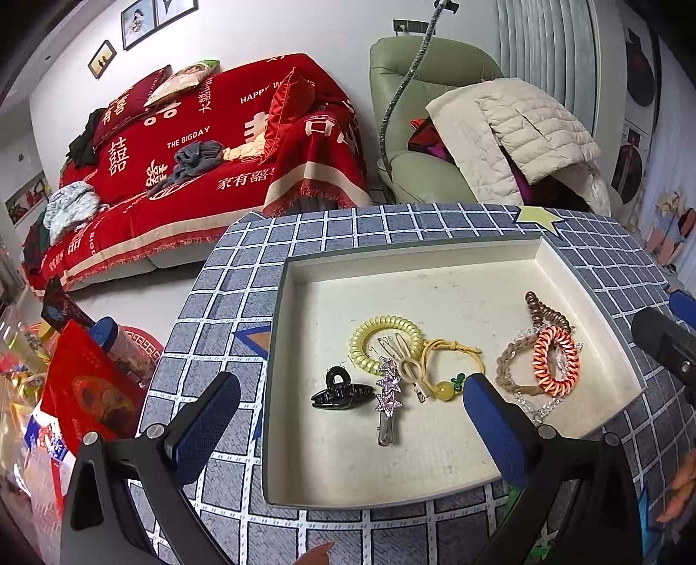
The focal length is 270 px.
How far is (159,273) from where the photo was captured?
123.3cm

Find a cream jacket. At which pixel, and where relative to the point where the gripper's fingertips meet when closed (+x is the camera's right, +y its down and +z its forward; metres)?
[513,130], offset (0.390, -0.437, 0.333)

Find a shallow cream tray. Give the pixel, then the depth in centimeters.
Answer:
(435,270), 26.7 centimeters

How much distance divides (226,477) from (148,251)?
1196 millimetres

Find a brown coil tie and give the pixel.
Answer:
[547, 309]

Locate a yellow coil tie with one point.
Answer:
[385, 342]

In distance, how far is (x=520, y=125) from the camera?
45.1 cm

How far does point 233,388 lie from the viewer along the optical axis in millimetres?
97

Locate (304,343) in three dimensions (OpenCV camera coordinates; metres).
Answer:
(-0.039, 0.038, 0.219)

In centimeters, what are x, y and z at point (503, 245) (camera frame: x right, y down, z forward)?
(16.7, -5.7, 25.6)

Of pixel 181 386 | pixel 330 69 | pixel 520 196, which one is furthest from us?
pixel 330 69

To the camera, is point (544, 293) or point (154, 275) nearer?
point (544, 293)

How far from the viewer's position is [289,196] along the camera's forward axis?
2.626 feet

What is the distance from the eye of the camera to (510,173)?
0.497 metres

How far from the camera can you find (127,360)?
1.189ft

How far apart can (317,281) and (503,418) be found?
223 millimetres

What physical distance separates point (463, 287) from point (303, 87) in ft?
3.319

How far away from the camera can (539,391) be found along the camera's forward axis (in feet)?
0.512

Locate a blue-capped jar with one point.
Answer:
(108, 343)

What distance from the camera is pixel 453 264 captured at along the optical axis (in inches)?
10.56

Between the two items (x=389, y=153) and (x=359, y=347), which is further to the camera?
(x=389, y=153)

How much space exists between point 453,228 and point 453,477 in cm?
28.9

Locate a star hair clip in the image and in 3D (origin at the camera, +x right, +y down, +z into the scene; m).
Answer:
(389,402), at (0.024, 0.068, 0.163)
